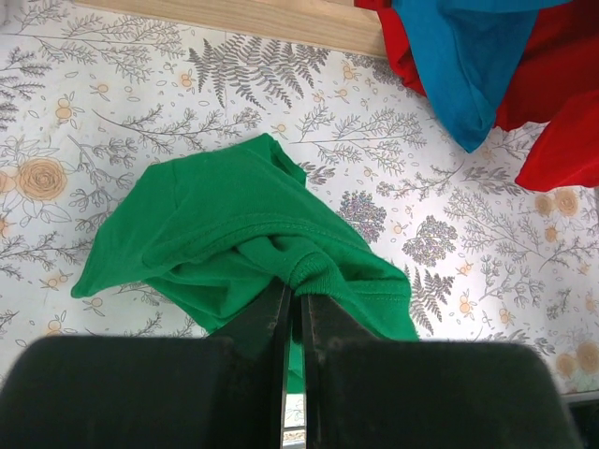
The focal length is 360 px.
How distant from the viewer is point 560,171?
33.9 cm

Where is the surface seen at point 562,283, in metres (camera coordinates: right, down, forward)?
(0.338, 0.071, 0.466)

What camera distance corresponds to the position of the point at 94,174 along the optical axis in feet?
1.102

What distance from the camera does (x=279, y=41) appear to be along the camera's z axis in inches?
15.95

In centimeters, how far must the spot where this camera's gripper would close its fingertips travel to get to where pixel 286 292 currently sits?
3.5

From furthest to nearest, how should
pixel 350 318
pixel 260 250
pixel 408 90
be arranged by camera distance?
pixel 408 90 > pixel 260 250 > pixel 350 318

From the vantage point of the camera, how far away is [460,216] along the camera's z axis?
438 mm

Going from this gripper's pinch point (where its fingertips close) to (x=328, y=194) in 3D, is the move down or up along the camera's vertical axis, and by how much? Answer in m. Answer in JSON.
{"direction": "up", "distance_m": 0.057}

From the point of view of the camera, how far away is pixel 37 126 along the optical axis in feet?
1.078

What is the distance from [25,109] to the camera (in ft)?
1.075

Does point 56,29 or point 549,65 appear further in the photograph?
point 549,65

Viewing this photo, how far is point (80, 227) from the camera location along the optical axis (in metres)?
0.327

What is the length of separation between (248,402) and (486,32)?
468mm

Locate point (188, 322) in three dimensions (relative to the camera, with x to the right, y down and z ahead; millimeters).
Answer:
(-106, 87, 340)

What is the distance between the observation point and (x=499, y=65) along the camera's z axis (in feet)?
1.308

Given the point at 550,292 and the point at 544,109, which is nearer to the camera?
the point at 544,109

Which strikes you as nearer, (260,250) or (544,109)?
(260,250)

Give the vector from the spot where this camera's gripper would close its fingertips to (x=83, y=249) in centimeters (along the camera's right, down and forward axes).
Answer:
(-19.3, -0.1, 17.6)

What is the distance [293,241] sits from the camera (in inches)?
5.20

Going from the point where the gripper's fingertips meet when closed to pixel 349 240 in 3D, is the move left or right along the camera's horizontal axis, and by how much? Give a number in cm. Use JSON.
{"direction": "right", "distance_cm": 2.3}

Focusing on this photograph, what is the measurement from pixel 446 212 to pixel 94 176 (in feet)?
1.247

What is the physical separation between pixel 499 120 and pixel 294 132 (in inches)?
10.14

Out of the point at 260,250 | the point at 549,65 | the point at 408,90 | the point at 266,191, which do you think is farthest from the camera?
the point at 408,90

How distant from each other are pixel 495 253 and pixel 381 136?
0.663 feet

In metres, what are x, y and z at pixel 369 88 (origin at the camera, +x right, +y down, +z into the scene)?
(0.079, -0.167, 0.428)

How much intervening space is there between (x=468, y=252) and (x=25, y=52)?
504 millimetres

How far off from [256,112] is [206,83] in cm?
5.9
